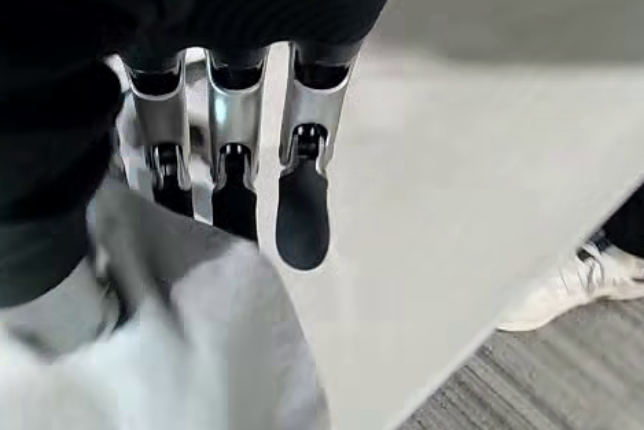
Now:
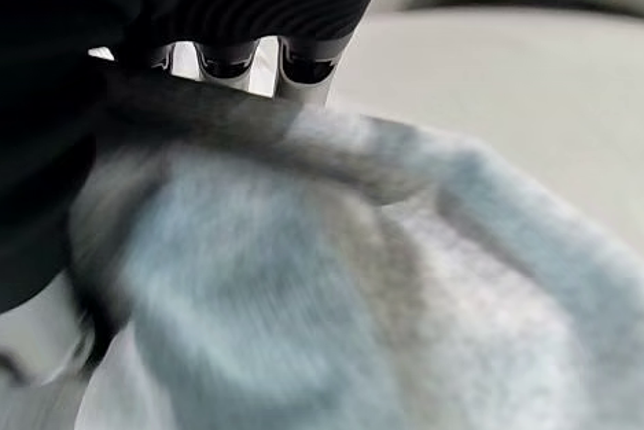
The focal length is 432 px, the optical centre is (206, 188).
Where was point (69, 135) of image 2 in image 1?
on the gripper
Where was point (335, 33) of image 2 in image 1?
on the gripper
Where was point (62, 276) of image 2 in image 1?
on the gripper
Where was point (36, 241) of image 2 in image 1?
on the gripper
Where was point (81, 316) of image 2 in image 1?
on the gripper
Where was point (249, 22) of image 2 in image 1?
on the gripper
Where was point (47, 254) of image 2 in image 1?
on the gripper
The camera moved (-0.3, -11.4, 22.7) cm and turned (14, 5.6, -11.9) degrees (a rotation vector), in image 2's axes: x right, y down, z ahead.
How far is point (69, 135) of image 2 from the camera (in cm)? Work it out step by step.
Match in image 1: it moves with the camera, so can't triangulate
Estimated depth ≈ 6.6 cm
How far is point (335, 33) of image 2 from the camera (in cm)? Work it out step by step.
Match in image 1: it moves with the camera, so can't triangulate
Estimated depth ≈ 9.4 cm
